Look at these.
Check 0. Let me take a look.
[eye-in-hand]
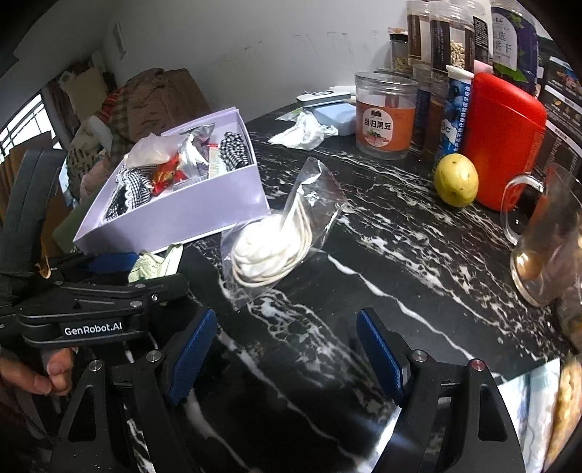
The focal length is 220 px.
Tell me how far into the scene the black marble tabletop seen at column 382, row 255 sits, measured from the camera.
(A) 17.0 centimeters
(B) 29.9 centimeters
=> A
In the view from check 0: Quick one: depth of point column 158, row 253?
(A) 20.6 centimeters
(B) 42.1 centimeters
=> A
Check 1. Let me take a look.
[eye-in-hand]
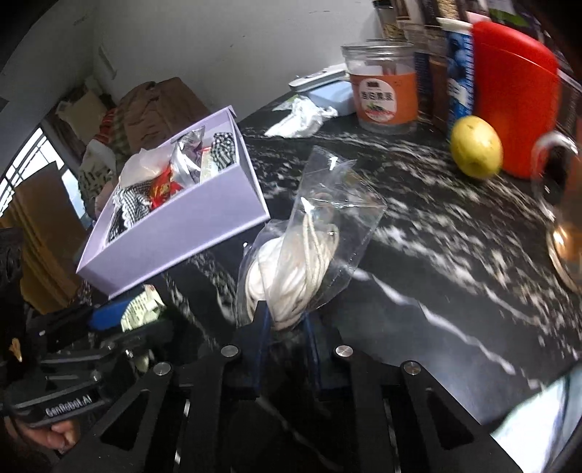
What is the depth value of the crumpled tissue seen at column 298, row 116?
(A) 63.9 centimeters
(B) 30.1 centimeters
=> B
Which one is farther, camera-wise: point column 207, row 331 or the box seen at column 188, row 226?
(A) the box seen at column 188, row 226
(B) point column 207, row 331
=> A
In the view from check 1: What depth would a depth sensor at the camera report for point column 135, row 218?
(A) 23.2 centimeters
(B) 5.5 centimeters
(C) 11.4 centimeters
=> A
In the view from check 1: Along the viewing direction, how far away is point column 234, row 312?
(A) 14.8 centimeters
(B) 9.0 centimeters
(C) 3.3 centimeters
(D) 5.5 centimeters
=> A
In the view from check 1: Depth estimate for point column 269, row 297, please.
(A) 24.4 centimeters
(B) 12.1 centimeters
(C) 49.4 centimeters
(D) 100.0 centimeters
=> B
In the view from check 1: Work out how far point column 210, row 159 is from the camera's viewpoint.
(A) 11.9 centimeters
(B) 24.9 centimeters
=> B
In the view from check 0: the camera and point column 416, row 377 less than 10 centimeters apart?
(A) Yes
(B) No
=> A
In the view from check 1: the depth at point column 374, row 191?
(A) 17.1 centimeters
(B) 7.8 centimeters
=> A
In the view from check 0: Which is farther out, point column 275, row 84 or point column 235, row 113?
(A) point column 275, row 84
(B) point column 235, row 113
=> A
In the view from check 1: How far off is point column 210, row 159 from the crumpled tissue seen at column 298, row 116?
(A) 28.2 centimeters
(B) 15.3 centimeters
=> B
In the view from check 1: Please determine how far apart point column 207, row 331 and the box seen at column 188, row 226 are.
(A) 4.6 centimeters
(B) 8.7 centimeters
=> B
